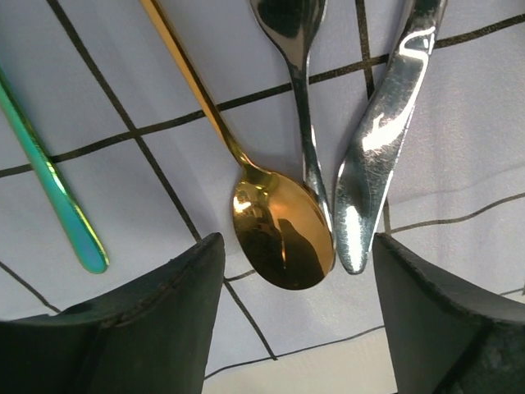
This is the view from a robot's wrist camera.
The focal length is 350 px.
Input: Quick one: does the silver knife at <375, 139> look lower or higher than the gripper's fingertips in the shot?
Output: In the shot, the silver knife at <375, 139> appears higher than the gripper's fingertips.
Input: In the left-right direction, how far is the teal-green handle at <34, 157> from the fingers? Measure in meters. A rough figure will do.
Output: Probably 0.09 meters left.
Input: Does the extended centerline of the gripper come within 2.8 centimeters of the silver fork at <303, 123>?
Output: nope
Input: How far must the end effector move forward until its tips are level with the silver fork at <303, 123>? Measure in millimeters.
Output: 19 millimeters in the pointing direction.
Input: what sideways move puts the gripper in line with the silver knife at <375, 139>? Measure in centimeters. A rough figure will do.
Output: It comes to 3 centimeters right.
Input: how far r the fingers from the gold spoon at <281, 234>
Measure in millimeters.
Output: Close to 9 millimeters.
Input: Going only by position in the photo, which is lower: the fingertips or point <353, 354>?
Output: Point <353, 354> is lower in the photo.
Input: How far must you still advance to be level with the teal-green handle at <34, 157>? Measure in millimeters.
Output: Approx. 5 millimeters.
